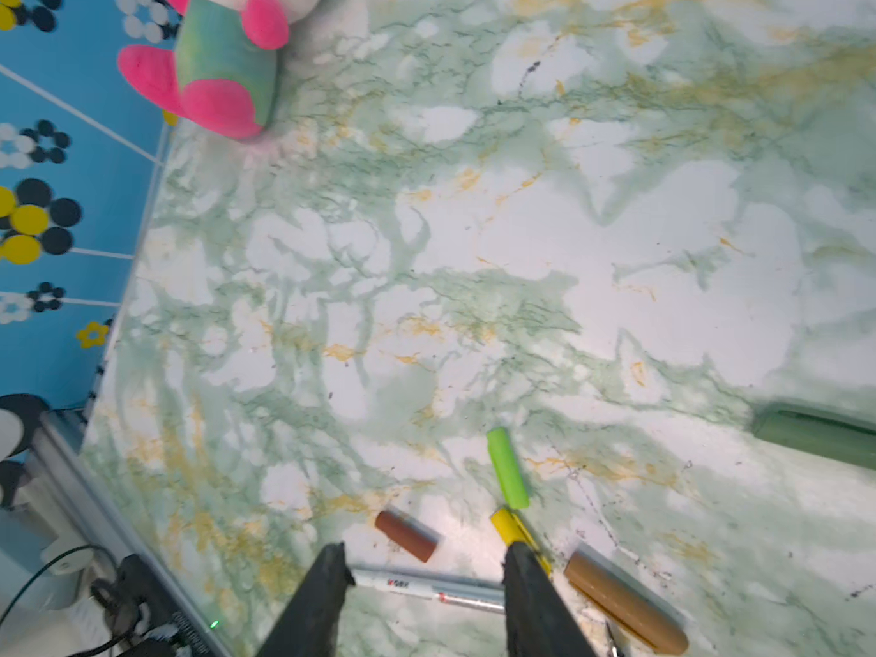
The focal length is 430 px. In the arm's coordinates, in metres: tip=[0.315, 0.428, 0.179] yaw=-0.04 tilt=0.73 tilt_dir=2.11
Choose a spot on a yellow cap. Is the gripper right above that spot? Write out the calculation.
Yellow cap: pixel (498, 517)
Going straight down, the gripper lands at: (545, 453)
Offset right in the picture ≈ -0.026 m
Offset up in the picture ≈ -0.033 m
Picture right, in the arm's axes = (cos(yaw), sin(yaw)) = (cos(-0.04), sin(-0.04)) = (0.999, -0.040)
Picture up, in the arm's axes = (-sin(yaw), cos(yaw)) = (0.040, 0.999)
Move = offset right × picture right + offset up × picture up = -0.026 × (0.999, -0.040) + (-0.033) × (0.040, 0.999) = (-0.027, -0.032) m
Goal = tip + move = (0.315, 0.428) + (-0.027, -0.032) = (0.288, 0.396) m
Distance to move = √((-0.027)² + (-0.032)²) = 0.042 m
Lined up (within 0.02 m)? 0.042 ≥ 0.02, so no
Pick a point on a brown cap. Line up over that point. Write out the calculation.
Brown cap: pixel (631, 610)
Going straight down, the gripper lands at: (545, 453)
Offset right in the picture ≈ 0.039 m
Offset up in the picture ≈ -0.066 m
Picture right, in the arm's axes = (cos(yaw), sin(yaw)) = (cos(-0.04), sin(-0.04)) = (0.999, -0.040)
Picture up, in the arm's axes = (-sin(yaw), cos(yaw)) = (0.040, 0.999)
Move = offset right × picture right + offset up × picture up = 0.039 × (0.999, -0.040) + (-0.066) × (0.040, 0.999) = (0.036, -0.067) m
Goal = tip + move = (0.315, 0.428) + (0.036, -0.067) = (0.351, 0.361) m
Distance to move = √(0.036² + (-0.067)²) = 0.076 m
Already lined up (within 0.02 m)? 0.076 ≥ 0.02, so no
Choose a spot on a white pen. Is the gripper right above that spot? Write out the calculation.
White pen: pixel (426, 586)
Going straight down, the gripper lands at: (545, 453)
Offset right in the picture ≈ -0.072 m
Offset up in the picture ≈ -0.077 m
Picture right, in the arm's axes = (cos(yaw), sin(yaw)) = (cos(-0.04), sin(-0.04)) = (0.999, -0.040)
Picture up, in the arm's axes = (-sin(yaw), cos(yaw)) = (0.040, 0.999)
Move = offset right × picture right + offset up × picture up = -0.072 × (0.999, -0.040) + (-0.077) × (0.040, 0.999) = (-0.075, -0.074) m
Goal = tip + move = (0.315, 0.428) + (-0.075, -0.074) = (0.240, 0.354) m
Distance to move = √((-0.075)² + (-0.074)²) = 0.105 m
Lined up (within 0.02 m)? 0.105 ≥ 0.02, so no
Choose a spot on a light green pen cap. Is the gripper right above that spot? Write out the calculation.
Light green pen cap: pixel (498, 440)
Going straight down, the gripper lands at: (545, 453)
Offset right in the picture ≈ -0.024 m
Offset up in the picture ≈ 0.007 m
Picture right, in the arm's axes = (cos(yaw), sin(yaw)) = (cos(-0.04), sin(-0.04)) = (0.999, -0.040)
Picture up, in the arm's axes = (-sin(yaw), cos(yaw)) = (0.040, 0.999)
Move = offset right × picture right + offset up × picture up = -0.024 × (0.999, -0.040) + 0.007 × (0.040, 0.999) = (-0.024, 0.008) m
Goal = tip + move = (0.315, 0.428) + (-0.024, 0.008) = (0.291, 0.436) m
Distance to move = √((-0.024)² + 0.008²) = 0.025 m
Lined up (within 0.02 m)? 0.025 ≥ 0.02, so no
